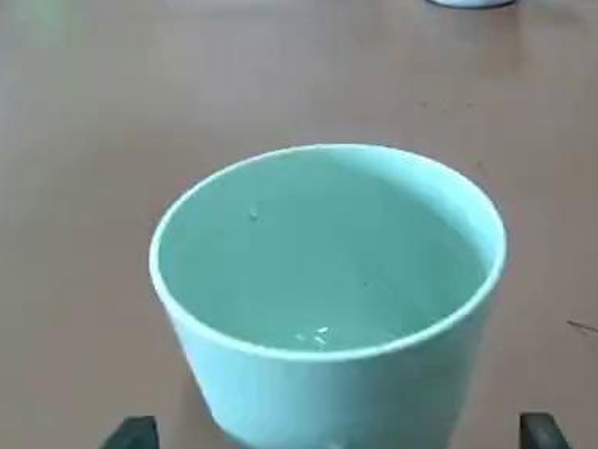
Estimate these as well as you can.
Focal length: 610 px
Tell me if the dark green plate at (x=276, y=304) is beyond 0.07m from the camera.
Dark green plate not visible
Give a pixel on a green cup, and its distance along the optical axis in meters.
(x=331, y=375), 0.11m
